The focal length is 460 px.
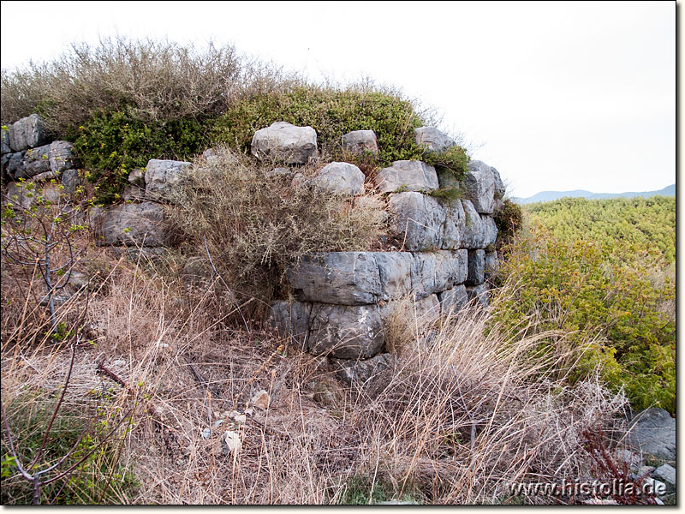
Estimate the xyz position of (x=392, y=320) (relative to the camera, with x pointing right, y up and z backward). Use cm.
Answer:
(41, -53, -380)

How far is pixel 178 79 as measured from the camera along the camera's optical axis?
18.1 ft

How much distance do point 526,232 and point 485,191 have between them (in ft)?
5.32

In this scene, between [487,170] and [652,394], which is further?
[487,170]

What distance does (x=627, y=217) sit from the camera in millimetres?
9836

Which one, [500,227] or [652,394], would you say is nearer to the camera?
[652,394]

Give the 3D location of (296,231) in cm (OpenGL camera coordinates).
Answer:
(-36, 20, -367)

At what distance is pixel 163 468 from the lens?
246cm

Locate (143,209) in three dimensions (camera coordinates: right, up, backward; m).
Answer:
(-2.09, 0.50, -4.83)

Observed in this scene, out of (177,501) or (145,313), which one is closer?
(177,501)

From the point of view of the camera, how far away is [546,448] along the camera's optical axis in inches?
113

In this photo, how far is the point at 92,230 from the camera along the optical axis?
4.82 meters

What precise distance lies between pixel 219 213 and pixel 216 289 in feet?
2.19

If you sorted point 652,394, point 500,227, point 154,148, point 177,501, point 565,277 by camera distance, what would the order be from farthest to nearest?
point 500,227, point 154,148, point 565,277, point 652,394, point 177,501

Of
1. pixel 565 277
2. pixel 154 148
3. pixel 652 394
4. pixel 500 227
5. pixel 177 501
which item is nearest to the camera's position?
pixel 177 501

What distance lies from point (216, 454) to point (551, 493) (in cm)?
193

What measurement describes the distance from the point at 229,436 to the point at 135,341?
106cm

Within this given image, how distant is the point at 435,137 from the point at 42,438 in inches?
173

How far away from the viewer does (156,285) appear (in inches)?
160

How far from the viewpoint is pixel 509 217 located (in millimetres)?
7004

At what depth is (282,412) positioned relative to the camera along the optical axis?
318 centimetres

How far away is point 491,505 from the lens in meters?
2.29

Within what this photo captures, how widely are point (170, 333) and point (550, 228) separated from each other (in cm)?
745
